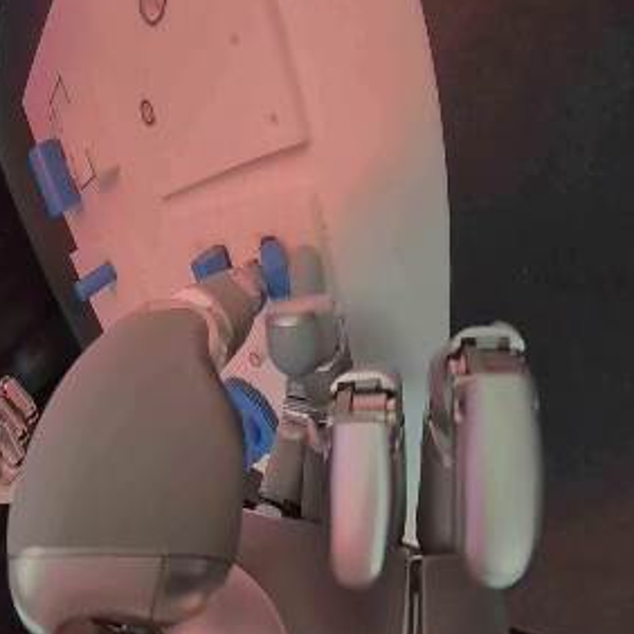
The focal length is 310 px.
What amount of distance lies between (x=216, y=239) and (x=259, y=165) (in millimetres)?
46

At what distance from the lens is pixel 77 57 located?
14.3 centimetres

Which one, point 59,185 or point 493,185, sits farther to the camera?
point 59,185

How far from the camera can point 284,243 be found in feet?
0.474

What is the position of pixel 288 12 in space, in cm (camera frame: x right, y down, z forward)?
(-0.6, -9.3, 9.6)

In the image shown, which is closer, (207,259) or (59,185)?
(207,259)

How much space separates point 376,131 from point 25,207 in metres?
0.577

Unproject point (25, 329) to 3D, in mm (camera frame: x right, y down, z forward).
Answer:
(-1022, 21, 763)

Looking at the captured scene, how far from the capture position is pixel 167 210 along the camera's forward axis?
0.180 metres

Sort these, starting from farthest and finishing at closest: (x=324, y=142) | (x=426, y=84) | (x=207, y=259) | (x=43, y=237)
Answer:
(x=43, y=237), (x=207, y=259), (x=324, y=142), (x=426, y=84)

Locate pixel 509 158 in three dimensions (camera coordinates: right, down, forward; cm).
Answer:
(6.8, -4.3, 9.3)

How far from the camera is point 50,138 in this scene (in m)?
0.205

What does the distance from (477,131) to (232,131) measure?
9.9 cm

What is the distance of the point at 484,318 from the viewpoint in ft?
0.403

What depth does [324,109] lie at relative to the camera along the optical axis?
112mm

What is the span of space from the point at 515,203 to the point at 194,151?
14.3cm

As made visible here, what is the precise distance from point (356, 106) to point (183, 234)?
12.4 cm

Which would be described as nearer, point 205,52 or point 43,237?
point 205,52

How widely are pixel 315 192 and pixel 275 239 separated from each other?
27mm

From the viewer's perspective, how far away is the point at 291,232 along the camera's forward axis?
14.1cm

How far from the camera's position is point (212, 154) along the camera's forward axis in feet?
0.445

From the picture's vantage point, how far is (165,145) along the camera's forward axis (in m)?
0.146

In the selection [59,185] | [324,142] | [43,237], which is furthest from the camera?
[43,237]
